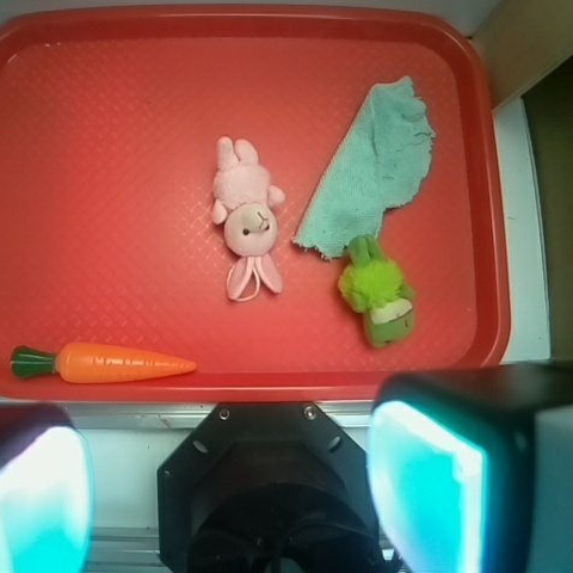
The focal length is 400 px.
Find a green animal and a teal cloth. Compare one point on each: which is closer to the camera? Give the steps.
Green animal: at (374, 287), depth ≈ 26.4 cm
Teal cloth: at (376, 172), depth ≈ 29.1 cm
Depths: 26.4 < 29.1
Closer: green animal
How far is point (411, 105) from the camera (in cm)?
29.3
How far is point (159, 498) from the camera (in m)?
0.27
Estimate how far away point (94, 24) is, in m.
0.30
